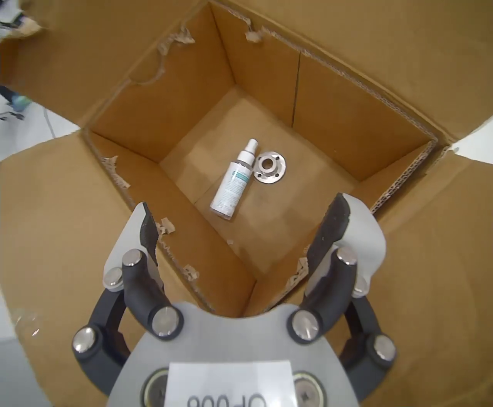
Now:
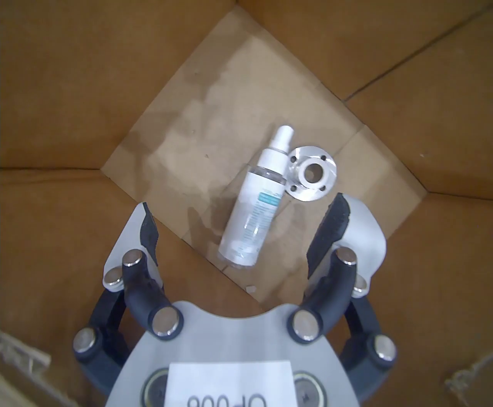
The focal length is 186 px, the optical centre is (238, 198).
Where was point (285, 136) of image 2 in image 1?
[252, 144]
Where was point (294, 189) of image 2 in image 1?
[259, 175]
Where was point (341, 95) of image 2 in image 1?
[287, 123]
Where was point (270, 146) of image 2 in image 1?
[244, 149]
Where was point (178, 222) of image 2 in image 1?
[192, 194]
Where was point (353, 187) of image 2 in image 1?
[299, 176]
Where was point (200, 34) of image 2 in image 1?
[216, 99]
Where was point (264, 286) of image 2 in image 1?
[239, 240]
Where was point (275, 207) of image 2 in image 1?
[243, 181]
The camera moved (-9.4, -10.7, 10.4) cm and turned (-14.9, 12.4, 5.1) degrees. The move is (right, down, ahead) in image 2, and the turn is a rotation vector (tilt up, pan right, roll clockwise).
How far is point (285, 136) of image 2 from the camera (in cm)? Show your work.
Same point in image 1: (252, 144)
Lens distortion: small
Corrected for the turn = (252, 144) rotated by (14.9, -12.4, -5.1) degrees = (203, 85)
Parallax in x = 203 − 285 = -82 px
Pixels from centre = 203 − 238 = -35 px
Depth = (focal length × move right − pixels from centre × move ahead) ÷ parallax = (186 × (-9.4) − (-35) × 10.4) ÷ (-82) = (-1748.4 − (-364)) ÷ (-82) = -1384.4 ÷ (-82) = 16.9 cm
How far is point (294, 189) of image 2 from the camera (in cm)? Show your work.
Same point in image 1: (259, 175)
Lens distortion: small
Corrected for the turn = (259, 175) rotated by (14.9, -12.4, -5.1) degrees = (214, 123)
Parallax in x = 214 − 294 = -80 px
Pixels from centre = 214 − 238 = -24 px
Depth = (focal length × move right − pixels from centre × move ahead) ÷ parallax = (186 × (-9.4) − (-24) × 10.4) ÷ (-80) = (-1748.4 − (-249.6)) ÷ (-80) = -1498.8 ÷ (-80) = 18.7 cm
